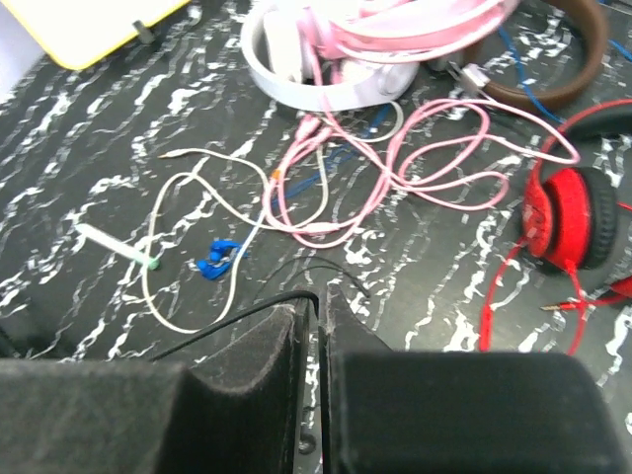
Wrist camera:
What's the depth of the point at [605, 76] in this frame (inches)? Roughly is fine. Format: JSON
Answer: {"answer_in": 17}
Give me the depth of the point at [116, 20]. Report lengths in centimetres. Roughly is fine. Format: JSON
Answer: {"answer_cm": 57}
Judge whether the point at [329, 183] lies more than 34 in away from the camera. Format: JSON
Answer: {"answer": false}
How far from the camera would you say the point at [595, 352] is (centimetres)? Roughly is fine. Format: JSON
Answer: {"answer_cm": 36}
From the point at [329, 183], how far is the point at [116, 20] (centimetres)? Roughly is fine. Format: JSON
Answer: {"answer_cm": 37}
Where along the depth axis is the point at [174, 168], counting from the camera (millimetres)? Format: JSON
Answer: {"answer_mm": 533}
